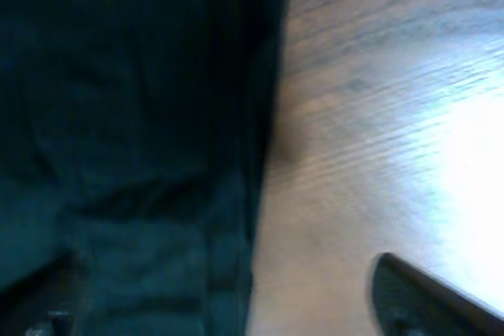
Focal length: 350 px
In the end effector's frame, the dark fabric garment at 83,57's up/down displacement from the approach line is 49 mm up.
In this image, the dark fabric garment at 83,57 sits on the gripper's left.
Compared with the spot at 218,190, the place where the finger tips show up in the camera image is lower.
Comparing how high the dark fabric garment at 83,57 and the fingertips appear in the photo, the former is higher.
